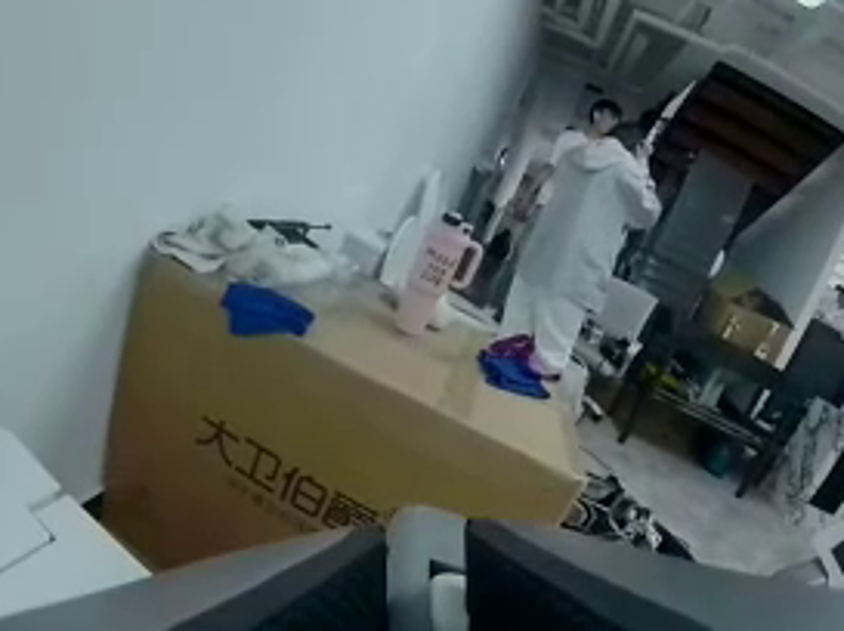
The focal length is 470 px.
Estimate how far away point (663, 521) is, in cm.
206.1
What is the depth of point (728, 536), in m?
2.158
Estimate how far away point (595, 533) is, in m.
1.500
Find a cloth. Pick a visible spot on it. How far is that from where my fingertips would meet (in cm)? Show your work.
Where the fingertips would meet: pixel (461, 515), depth ≈ 11.0 cm
Cloth: pixel (261, 310), depth ≈ 69.4 cm
Forward = object depth - fingertip depth = 69.4 - 11.0 = 58.4 cm
Right of the fingertips ≈ -26.6 cm
Down from the fingertips ≈ -3.7 cm
Total distance = sqrt(forward^2 + right^2 + down^2) = sqrt(58.4^2 + (-26.6)^2 + (-3.7)^2) = 64.3 cm
